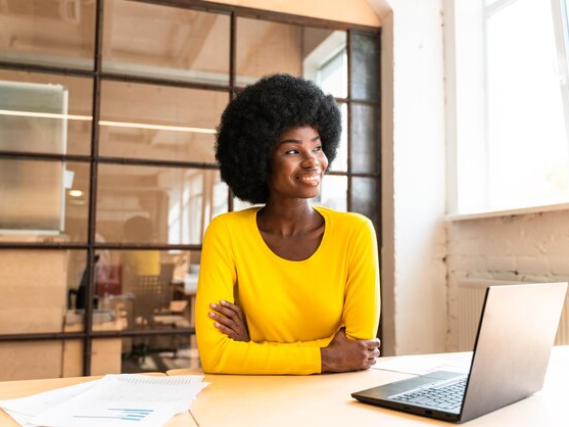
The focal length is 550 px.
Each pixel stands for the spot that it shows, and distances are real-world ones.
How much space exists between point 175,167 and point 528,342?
7.19 ft

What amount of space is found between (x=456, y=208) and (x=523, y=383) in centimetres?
226

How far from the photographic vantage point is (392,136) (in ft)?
10.5

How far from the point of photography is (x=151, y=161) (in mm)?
2837

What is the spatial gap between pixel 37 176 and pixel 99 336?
0.83 m

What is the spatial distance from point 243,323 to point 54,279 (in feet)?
4.66

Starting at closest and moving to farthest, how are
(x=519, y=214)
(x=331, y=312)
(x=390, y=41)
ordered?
(x=331, y=312) < (x=519, y=214) < (x=390, y=41)

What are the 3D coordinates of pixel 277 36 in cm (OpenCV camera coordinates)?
(-4, -100, 314)

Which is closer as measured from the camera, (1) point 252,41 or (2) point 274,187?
(2) point 274,187

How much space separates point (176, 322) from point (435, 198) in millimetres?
1629

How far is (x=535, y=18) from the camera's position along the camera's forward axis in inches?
112

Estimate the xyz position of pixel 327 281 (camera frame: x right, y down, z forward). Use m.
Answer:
(0.13, 0.20, 1.64)

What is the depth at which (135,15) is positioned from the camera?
9.41 feet

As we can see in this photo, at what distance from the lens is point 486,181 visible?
320 cm

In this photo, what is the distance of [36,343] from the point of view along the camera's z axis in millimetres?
2614

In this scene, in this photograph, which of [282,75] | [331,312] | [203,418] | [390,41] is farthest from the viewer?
[390,41]

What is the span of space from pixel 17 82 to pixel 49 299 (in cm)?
105

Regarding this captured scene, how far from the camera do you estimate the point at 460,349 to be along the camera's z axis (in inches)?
122

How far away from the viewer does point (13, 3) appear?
2.67 metres

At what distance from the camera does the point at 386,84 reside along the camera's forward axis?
327 cm

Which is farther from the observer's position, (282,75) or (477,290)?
(477,290)

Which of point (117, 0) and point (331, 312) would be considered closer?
point (331, 312)

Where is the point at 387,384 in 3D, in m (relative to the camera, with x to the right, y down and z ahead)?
(0.20, 0.33, 1.07)
